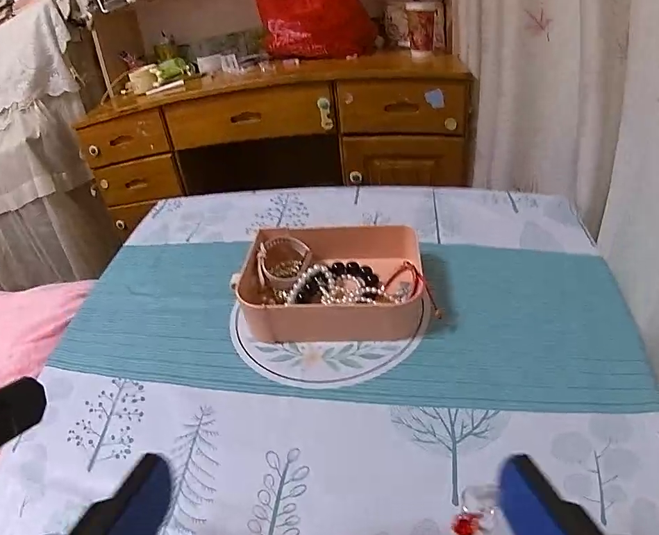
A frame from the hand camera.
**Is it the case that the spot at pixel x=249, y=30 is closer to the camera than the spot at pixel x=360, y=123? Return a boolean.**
False

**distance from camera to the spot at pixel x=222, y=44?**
Approximately 1.476 metres.

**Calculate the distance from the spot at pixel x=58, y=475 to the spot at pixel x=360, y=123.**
Approximately 1.041 metres.

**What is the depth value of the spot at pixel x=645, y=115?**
Approximately 0.328 metres.

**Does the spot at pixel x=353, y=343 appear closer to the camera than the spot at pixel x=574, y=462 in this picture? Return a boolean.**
False

